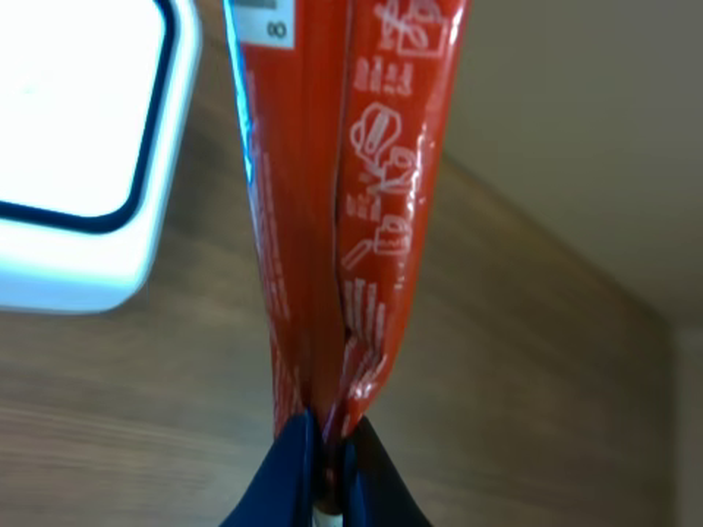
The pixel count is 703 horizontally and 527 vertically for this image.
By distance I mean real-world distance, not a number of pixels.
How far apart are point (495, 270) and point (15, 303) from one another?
1.125 feet

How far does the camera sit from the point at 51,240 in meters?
0.145

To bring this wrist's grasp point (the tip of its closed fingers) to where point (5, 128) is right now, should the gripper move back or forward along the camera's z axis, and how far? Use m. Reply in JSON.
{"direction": "forward", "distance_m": 0.036}

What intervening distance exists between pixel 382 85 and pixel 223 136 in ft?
0.700

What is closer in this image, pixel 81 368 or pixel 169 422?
pixel 81 368

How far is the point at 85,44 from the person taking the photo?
13.9cm

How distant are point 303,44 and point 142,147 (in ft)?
0.367

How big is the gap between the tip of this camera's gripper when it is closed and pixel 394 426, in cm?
23.6

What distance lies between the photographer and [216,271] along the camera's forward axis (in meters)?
0.246

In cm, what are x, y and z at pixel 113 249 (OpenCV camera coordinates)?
(-8.1, -0.5, 15.7)

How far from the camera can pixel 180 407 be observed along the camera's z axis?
227mm

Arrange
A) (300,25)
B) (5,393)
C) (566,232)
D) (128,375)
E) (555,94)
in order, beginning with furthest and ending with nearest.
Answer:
(566,232)
(555,94)
(128,375)
(5,393)
(300,25)

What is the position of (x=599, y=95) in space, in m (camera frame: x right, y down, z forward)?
(0.149, -0.101, 0.291)

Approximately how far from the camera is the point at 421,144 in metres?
0.065

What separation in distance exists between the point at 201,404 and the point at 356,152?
7.98 inches

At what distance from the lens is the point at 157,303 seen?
0.737 feet

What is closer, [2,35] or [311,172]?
[311,172]

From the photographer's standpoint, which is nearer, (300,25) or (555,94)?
(300,25)

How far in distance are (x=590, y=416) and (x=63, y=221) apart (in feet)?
1.665

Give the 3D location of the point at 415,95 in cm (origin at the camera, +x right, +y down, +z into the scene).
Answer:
(0.8, -2.2, 6.2)

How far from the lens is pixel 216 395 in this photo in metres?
0.239

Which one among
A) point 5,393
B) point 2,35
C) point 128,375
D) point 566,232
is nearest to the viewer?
point 2,35

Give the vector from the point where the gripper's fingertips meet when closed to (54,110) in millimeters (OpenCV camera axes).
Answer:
(-84, -81, 43)

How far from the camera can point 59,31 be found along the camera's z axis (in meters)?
0.134

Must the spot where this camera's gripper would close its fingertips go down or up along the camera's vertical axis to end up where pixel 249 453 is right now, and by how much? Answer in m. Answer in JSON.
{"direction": "down", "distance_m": 0.065}

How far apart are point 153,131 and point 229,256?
0.104 metres

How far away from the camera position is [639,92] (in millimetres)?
283
